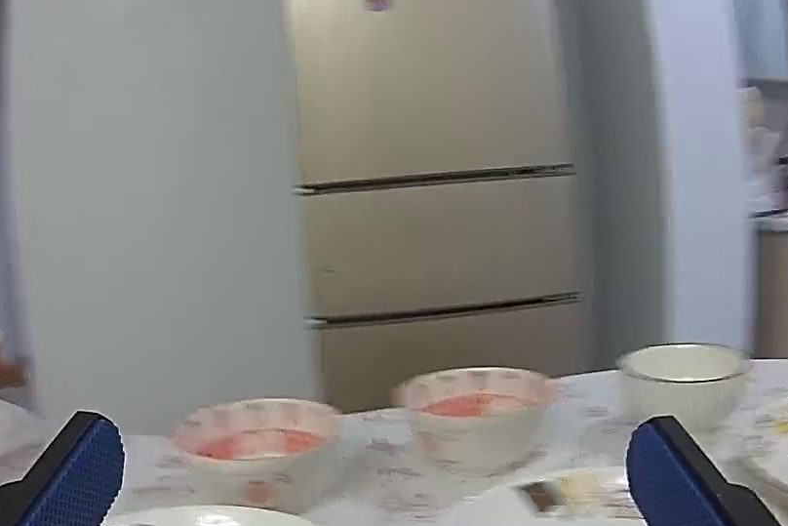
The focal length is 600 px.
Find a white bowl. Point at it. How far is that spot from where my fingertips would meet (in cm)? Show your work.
Where the fingertips would meet: pixel (368, 400), depth ≈ 13.1 cm
White bowl: pixel (500, 439), depth ≈ 39.3 cm
Ahead = object depth − fingertip depth = 39.3 − 13.1 = 26.2 cm
Right of the fingertips ≈ 9.1 cm
Down from the fingertips ≈ 10.1 cm
Total distance = √(ahead² + right² + down²) = √(26.2² + 9.1² + 10.1²) = 29.5 cm
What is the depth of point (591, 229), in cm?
161.4
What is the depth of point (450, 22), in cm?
105.5
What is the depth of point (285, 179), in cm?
158.3
